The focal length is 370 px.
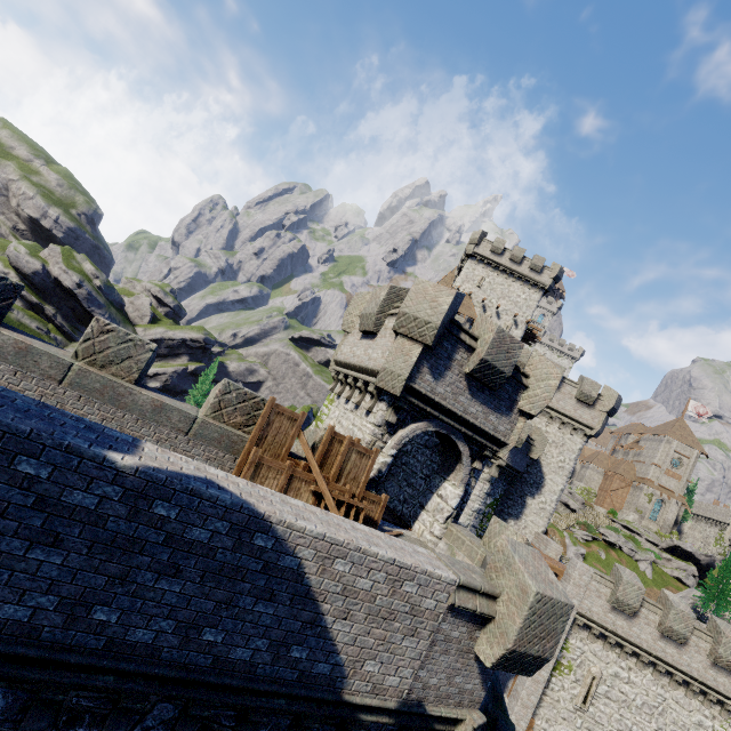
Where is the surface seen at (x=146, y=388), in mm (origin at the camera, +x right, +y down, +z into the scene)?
(-5218, 559, 8719)

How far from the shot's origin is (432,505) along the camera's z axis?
1309 cm

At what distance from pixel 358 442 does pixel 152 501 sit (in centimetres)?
628

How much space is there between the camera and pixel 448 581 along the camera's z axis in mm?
7031

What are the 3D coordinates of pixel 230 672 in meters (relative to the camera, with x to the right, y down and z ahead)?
(-2.06, 4.66, 5.55)

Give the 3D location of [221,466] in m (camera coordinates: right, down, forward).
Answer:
(-3.58, 2.50, 9.05)

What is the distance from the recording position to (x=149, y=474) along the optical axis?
16.0ft

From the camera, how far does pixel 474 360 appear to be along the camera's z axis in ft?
38.3

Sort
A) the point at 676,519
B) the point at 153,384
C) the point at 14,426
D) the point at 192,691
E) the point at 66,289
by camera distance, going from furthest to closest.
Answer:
1. the point at 676,519
2. the point at 153,384
3. the point at 66,289
4. the point at 192,691
5. the point at 14,426

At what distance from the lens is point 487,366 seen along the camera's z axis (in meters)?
11.7

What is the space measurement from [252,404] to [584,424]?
94.9 feet

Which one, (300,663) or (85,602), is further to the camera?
(300,663)

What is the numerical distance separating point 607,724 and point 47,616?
3056 cm

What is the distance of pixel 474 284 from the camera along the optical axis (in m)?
44.7

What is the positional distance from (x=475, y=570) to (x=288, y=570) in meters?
4.65

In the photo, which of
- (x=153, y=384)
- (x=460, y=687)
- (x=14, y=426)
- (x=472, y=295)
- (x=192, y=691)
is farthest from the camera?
(x=153, y=384)

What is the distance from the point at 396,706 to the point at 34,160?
317ft

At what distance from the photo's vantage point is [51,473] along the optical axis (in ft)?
14.6

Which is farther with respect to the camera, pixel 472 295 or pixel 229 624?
pixel 472 295

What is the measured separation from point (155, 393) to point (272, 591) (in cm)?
549

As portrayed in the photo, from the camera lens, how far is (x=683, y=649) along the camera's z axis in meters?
21.3

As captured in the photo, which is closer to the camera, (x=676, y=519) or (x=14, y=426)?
(x=14, y=426)

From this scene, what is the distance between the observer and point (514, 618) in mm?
7195
